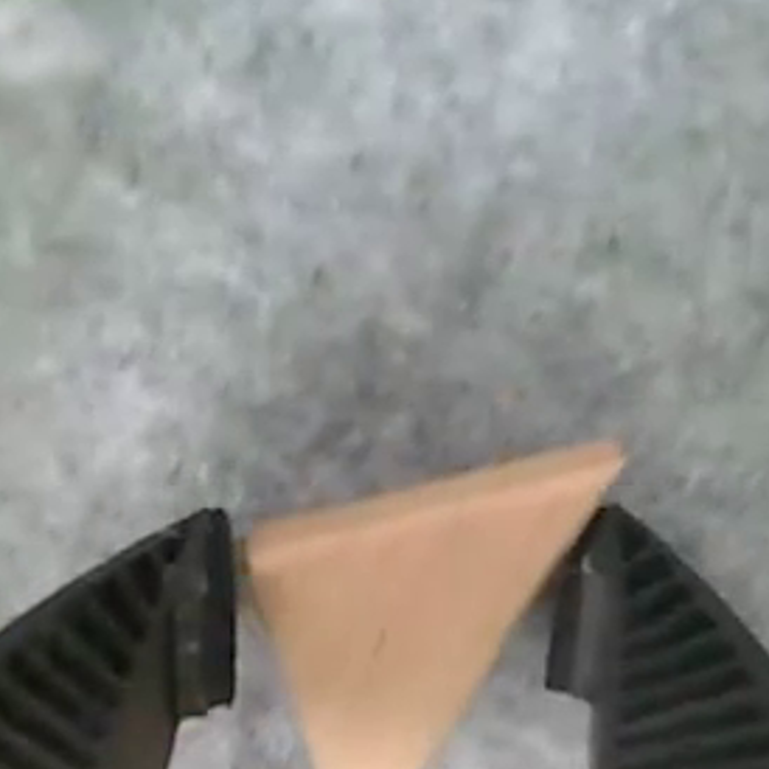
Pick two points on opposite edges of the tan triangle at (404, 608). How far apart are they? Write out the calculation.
True size ≈ 2.4 cm
Opposite edges: (269, 519), (489, 664)
Size in pixels = √((489 − 269)² + (664 − 519)²) = 263 px
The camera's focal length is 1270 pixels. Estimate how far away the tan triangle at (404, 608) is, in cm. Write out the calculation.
Distance = focal length × true size / size in pixels = 1270 × 2.4 / 263 = 11.6 cm
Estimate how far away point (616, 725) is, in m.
0.096
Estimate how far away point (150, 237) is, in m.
0.119
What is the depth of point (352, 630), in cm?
11.7
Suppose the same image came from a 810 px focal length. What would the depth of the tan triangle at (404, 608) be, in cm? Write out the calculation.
Distance = focal length × true size / size in pixels = 810 × 2.4 / 263 = 7.4 cm
